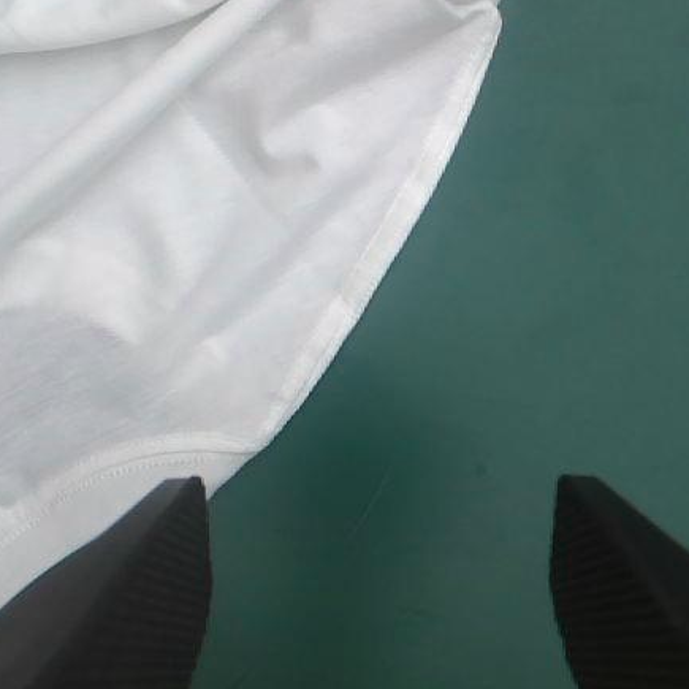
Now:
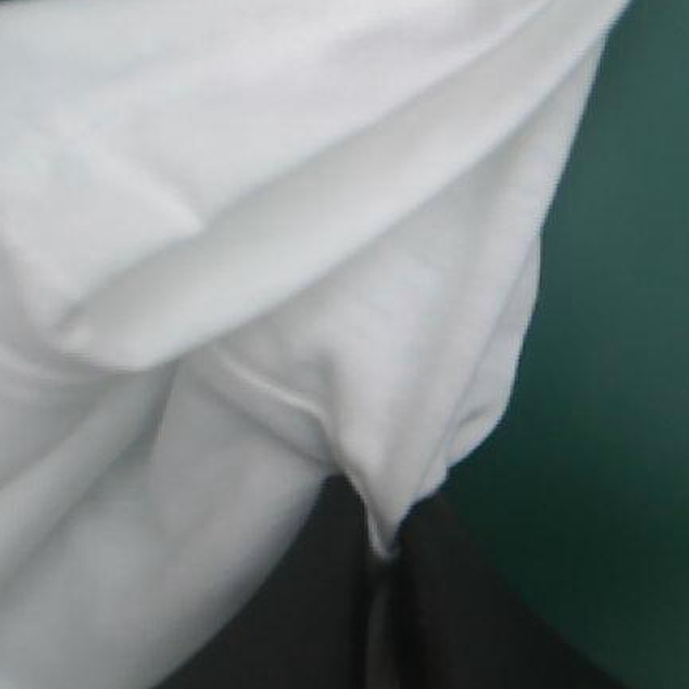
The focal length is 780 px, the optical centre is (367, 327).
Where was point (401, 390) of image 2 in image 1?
out of view
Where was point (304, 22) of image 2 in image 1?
out of view
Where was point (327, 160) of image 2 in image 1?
out of view
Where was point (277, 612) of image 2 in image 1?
on the gripper
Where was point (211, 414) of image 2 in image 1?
out of view
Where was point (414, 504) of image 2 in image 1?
on the gripper
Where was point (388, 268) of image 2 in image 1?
out of view
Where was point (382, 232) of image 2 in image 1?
out of view
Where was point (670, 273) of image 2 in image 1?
out of view
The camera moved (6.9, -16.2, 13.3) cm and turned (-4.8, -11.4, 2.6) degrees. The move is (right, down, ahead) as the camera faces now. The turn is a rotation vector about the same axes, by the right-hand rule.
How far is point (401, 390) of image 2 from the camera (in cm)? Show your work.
Same point in image 1: out of view, so can't triangulate
Depth by eye ≈ 11.7 cm
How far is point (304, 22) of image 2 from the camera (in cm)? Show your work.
Same point in image 1: out of view, so can't triangulate
Depth by eye ≈ 11.4 cm
